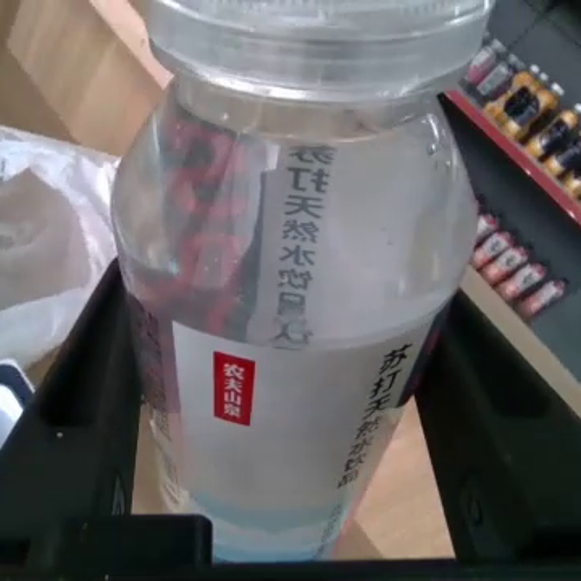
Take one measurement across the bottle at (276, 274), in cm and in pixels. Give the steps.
Real size: about 5.5 cm
Edge pixels: (120, 262), (458, 288)
Size in pixels = sqrt((458 - 120)^2 + (288 - 262)^2) = 339 px
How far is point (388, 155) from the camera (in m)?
0.072
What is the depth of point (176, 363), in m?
0.089
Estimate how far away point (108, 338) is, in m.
0.096
